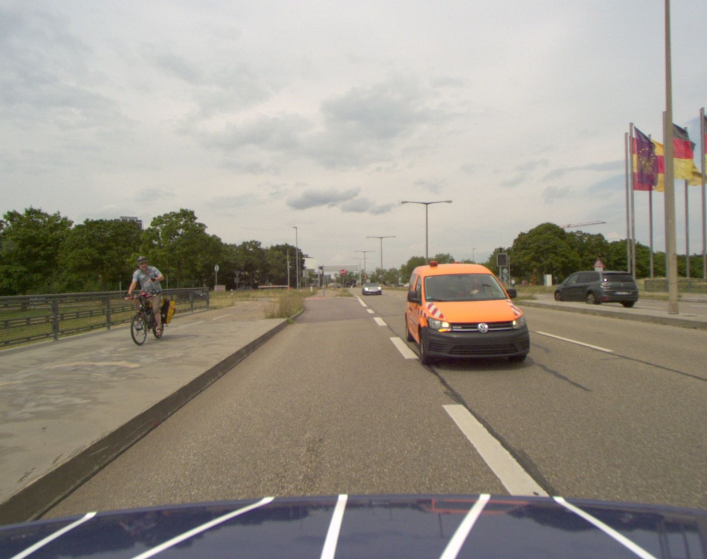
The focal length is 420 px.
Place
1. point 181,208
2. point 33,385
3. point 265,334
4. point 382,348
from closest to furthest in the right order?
point 33,385, point 382,348, point 265,334, point 181,208

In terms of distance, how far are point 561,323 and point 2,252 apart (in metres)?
58.3

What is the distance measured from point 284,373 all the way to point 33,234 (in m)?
55.5

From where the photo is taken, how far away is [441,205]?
4716 centimetres

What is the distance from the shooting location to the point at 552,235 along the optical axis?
77995 millimetres

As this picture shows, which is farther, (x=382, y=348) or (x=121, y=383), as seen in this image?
(x=382, y=348)

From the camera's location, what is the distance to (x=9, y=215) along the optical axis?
2006 inches

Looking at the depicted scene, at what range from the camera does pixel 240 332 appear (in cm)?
1219

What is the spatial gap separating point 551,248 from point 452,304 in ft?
239

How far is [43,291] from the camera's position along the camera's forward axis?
75.3 m

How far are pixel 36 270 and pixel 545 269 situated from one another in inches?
3059

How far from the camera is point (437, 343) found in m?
7.87

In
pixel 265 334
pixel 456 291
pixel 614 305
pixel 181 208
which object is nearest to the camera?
pixel 456 291

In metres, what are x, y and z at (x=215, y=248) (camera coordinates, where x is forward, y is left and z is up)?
(48.64, 16.21, 3.52)

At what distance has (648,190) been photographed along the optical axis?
53.0 m

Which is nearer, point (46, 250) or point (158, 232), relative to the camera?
point (158, 232)

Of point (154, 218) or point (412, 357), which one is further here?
point (154, 218)

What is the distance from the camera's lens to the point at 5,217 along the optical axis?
51.5m

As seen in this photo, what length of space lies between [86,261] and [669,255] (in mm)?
52284

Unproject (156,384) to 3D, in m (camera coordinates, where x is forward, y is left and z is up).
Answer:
(6.10, 2.91, -1.55)

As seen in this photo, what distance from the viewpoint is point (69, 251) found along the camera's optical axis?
166 feet

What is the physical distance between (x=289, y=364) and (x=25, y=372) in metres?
4.46

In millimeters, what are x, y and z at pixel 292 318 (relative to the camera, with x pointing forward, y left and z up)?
(16932, 2477, -1602)
